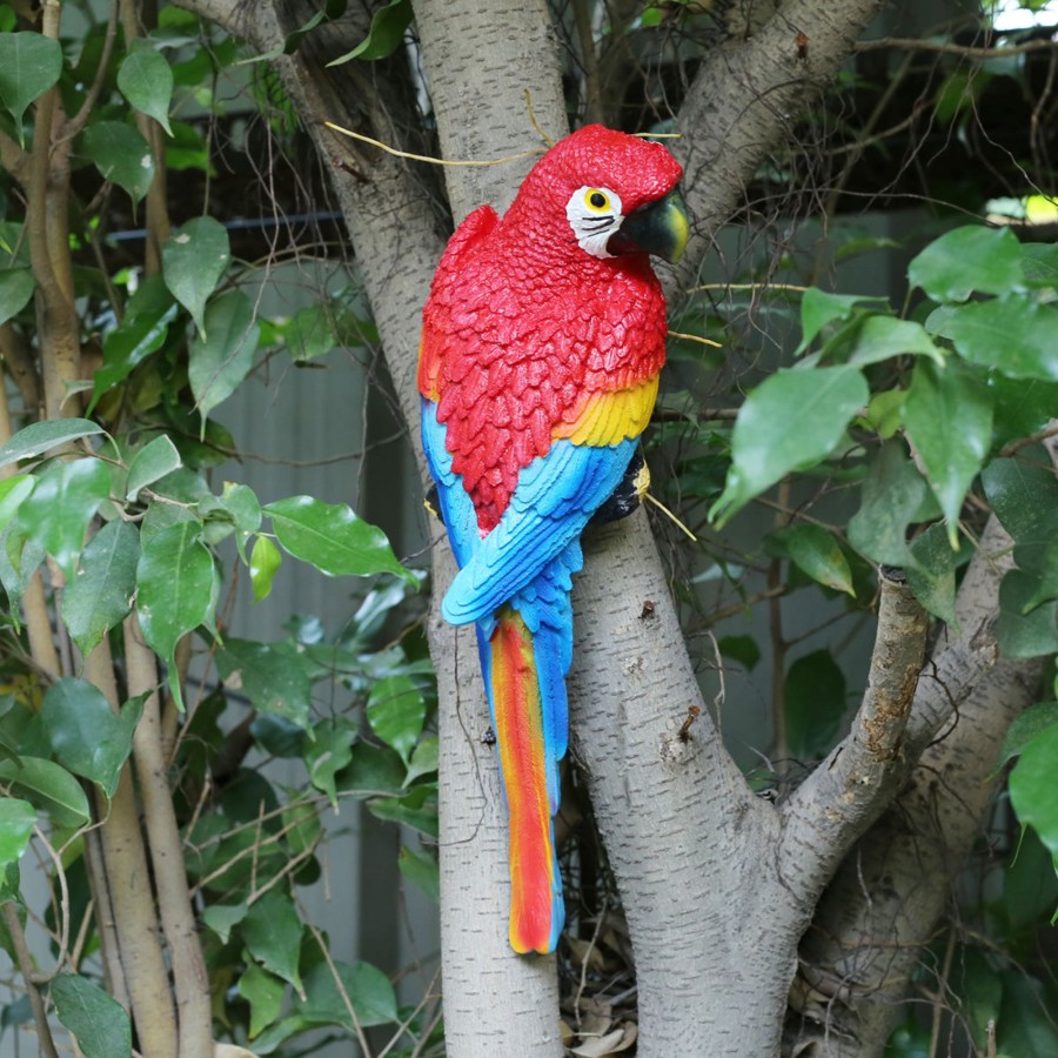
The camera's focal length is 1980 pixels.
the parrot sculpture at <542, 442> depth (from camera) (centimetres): 77.6
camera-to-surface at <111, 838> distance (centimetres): 95.7
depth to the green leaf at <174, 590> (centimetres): 74.1
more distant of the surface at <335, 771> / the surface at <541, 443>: surface at <335, 771>
